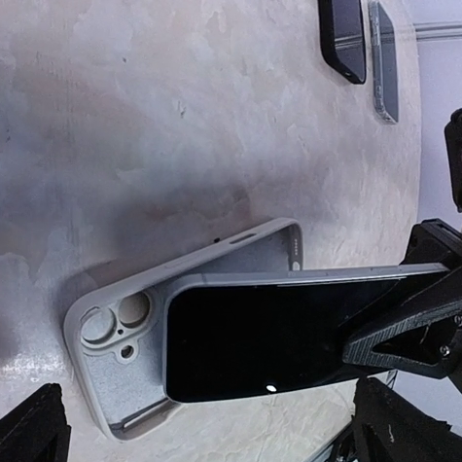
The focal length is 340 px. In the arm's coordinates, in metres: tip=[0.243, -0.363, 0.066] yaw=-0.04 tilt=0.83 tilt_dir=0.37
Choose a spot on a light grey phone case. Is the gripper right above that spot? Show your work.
Light grey phone case: pixel (112, 336)
Where the gripper would land: (108, 342)
Error right in the image ≈ 0.002 m
Error up in the image ≈ 0.002 m
Image right, in the arm's axes = (cos(yaw), sin(yaw)) = (cos(-0.04), sin(-0.04)) = (0.999, -0.040)
Image up, in the arm's axes = (-sin(yaw), cos(yaw)) = (0.040, 0.999)
Move = error right * image right + error up * image up = 0.002 * (0.999, -0.040) + 0.002 * (0.040, 0.999) = (0.002, 0.002) m
Goal = tip + move = (0.243, -0.363) + (0.002, 0.002) = (0.245, -0.361) m
Length of the move = sqrt(0.002^2 + 0.002^2) = 0.003 m
Lined up (within 0.02 m)? 0.003 < 0.02, so yes
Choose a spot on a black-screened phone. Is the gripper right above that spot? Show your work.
Black-screened phone: pixel (282, 331)
Where the gripper would land: (108, 342)
Error right in the image ≈ 0.051 m
Error up in the image ≈ 0.004 m
Image right, in the arm's axes = (cos(yaw), sin(yaw)) = (cos(-0.04), sin(-0.04)) = (0.999, -0.040)
Image up, in the arm's axes = (-sin(yaw), cos(yaw)) = (0.040, 0.999)
Move = error right * image right + error up * image up = 0.051 * (0.999, -0.040) + 0.004 * (0.040, 0.999) = (0.051, 0.002) m
Goal = tip + move = (0.243, -0.363) + (0.051, 0.002) = (0.294, -0.361) m
Length of the move = sqrt(0.051^2 + 0.002^2) = 0.051 m
Lined up (within 0.02 m)? 0.051 >= 0.02, so no
